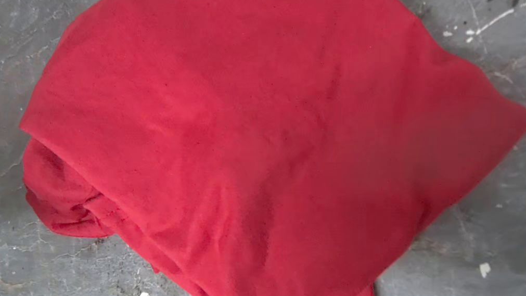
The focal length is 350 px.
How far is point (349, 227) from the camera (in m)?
0.161
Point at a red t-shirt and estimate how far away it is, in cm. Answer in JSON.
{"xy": [257, 133], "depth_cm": 16.5}
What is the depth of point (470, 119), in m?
0.157
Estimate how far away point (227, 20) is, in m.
0.177
